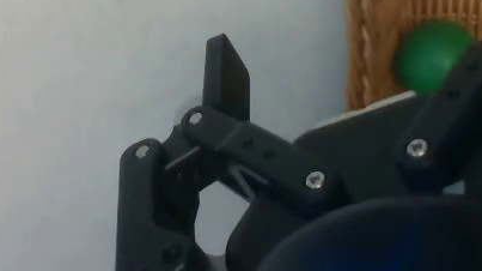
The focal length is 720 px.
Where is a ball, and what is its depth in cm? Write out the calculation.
Pixel: (432, 56)
Opposite edges: (404, 86), (451, 22)
Apparent size = √((451 - 404)² + (86 - 22)²) = 79 px
True size ≈ 4.1 cm
Depth = focal length × true size / apparent size = 720 × 4.1 / 79 = 37.4 cm
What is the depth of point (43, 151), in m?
0.473
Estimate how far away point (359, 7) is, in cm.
34.4
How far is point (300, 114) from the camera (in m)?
0.446
